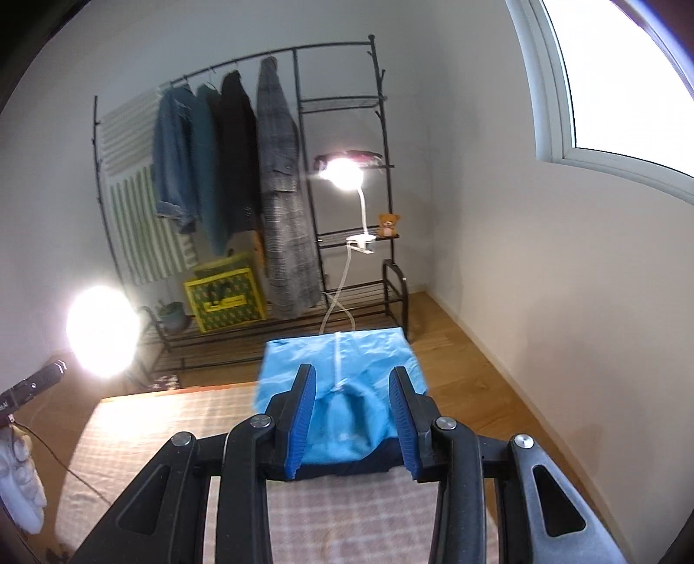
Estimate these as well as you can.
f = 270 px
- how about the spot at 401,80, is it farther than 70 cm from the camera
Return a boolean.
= True
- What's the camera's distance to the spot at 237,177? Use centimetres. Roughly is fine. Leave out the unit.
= 78
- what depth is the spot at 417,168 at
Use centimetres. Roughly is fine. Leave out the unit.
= 145
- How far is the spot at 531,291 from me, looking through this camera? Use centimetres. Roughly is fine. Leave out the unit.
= 82
